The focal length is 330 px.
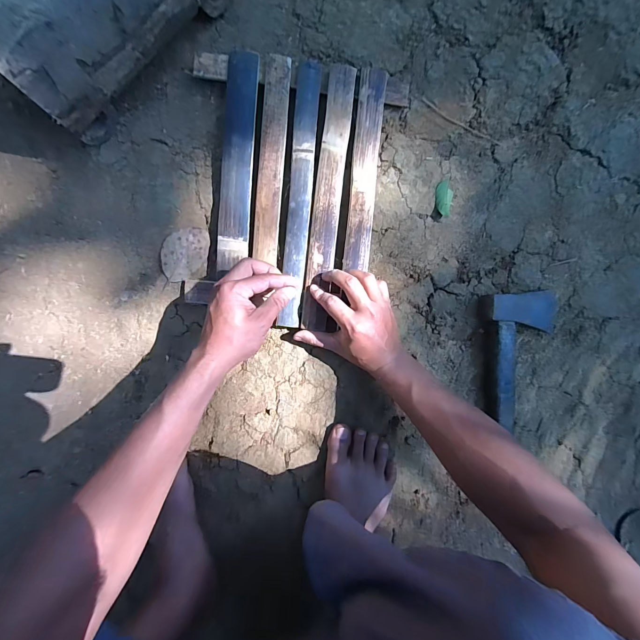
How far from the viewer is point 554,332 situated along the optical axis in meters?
0.51

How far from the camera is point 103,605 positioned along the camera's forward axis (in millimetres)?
287

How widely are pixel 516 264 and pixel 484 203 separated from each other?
10.4cm

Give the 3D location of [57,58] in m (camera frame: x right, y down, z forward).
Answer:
(-0.281, -0.281, 0.348)

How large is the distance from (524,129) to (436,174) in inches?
5.81

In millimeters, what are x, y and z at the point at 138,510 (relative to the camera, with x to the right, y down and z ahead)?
(-157, 165, 300)

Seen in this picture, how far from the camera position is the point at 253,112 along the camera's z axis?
0.43 m

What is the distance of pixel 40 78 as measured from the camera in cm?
34.9

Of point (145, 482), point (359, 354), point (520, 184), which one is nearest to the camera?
point (145, 482)

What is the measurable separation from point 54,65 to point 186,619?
0.67 m

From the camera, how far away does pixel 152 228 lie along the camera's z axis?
0.46m

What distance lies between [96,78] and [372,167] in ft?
1.13

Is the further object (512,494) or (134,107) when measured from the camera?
(134,107)

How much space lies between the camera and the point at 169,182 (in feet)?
1.49

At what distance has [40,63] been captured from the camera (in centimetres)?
34.3

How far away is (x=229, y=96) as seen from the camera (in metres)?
0.43

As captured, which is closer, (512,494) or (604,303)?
(512,494)

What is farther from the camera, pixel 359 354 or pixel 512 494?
pixel 359 354

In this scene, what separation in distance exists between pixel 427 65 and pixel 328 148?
0.636ft

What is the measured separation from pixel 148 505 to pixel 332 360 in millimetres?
270

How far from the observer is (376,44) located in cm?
44.3

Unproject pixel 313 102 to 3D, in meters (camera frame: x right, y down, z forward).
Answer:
(-0.008, -0.289, 0.424)

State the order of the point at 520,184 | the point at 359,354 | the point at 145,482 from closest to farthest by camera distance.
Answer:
1. the point at 145,482
2. the point at 359,354
3. the point at 520,184
